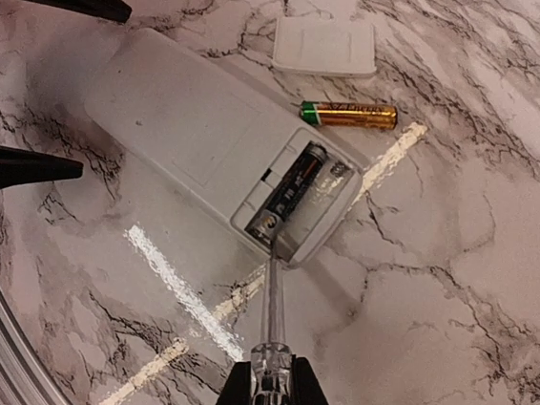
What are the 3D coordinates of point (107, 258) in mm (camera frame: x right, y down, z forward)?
(-82, 28, 150)

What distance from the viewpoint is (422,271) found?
0.133m

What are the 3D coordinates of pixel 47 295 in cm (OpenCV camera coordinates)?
(-12.7, 5.3, 15.2)

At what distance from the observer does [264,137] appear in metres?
0.129

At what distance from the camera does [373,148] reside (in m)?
0.141

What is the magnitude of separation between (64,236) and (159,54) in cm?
10.7

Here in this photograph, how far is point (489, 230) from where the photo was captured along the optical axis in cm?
13.1

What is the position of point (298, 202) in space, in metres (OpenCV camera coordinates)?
(0.011, 0.000, 0.127)

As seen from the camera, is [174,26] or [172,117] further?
[174,26]

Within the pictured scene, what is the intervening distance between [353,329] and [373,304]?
0.046 ft

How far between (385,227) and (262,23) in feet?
0.386

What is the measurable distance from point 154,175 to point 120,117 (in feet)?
0.105

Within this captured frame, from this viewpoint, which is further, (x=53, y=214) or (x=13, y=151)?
(x=53, y=214)

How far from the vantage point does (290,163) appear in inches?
5.02

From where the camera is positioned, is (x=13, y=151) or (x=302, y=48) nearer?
(x=13, y=151)

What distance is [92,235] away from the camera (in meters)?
0.152

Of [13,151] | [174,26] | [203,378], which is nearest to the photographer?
[13,151]

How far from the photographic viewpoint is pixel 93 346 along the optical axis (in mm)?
146

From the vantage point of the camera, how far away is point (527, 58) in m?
0.136

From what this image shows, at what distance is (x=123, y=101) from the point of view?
0.446ft

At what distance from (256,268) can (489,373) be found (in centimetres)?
13.0

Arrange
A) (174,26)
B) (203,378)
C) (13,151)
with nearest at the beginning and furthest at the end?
(13,151) → (203,378) → (174,26)

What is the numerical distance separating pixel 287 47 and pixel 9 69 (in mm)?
203
